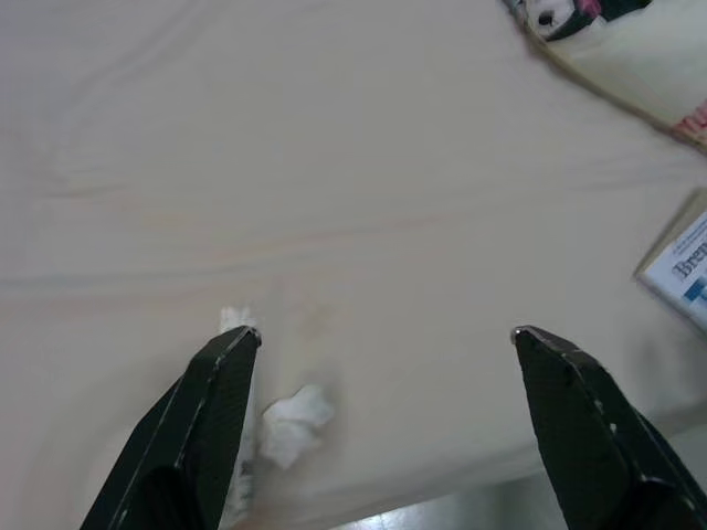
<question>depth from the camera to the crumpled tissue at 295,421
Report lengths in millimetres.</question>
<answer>roughly 313 millimetres</answer>
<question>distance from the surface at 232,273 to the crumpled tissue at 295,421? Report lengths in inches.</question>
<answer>roughly 5.0 inches</answer>
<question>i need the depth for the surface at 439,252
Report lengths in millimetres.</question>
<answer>roughly 393 millimetres</answer>
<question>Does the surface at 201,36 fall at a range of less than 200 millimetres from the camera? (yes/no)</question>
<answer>no</answer>
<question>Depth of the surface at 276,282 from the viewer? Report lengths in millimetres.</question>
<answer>roughly 362 millimetres</answer>
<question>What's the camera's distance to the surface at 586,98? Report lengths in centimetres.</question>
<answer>roughly 49.6 centimetres</answer>
